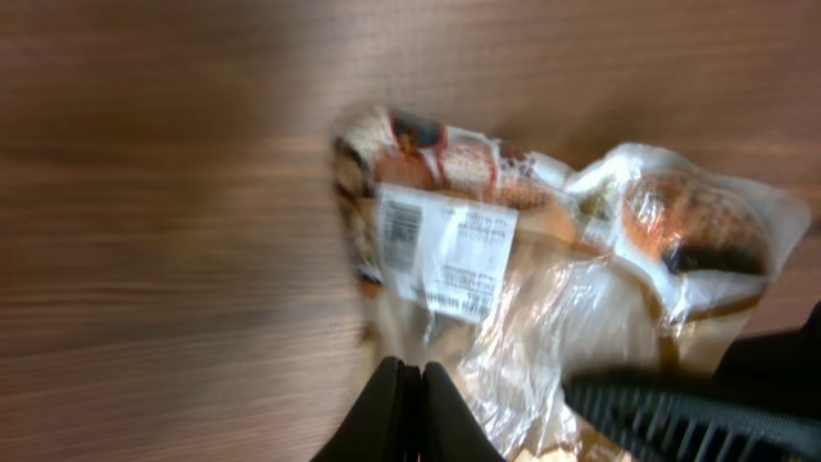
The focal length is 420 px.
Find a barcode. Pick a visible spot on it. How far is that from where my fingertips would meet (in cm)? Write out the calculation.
Where the fingertips would meet: at (407, 379), depth ≈ 9.5 cm
Barcode: at (403, 213), depth ≈ 17.3 cm
Ahead = object depth − fingertip depth = 17.3 − 9.5 = 7.8 cm
Right of the fingertips ≈ -0.3 cm
Down from the fingertips ≈ -4.1 cm
Distance = √(ahead² + right² + down²) = √(7.8² + (-0.3)² + (-4.1)²) = 8.8 cm
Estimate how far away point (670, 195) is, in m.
0.205
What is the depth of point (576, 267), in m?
0.199
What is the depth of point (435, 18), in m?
0.161
